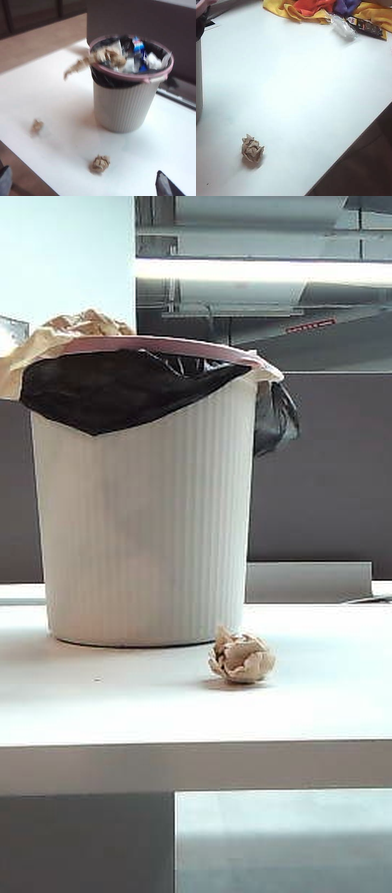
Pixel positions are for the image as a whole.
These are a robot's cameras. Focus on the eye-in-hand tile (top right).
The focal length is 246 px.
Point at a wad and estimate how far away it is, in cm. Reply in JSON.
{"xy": [253, 149], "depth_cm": 46.9}
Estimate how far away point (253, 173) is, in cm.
46.2
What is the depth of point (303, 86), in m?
0.650
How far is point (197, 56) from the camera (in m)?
0.404
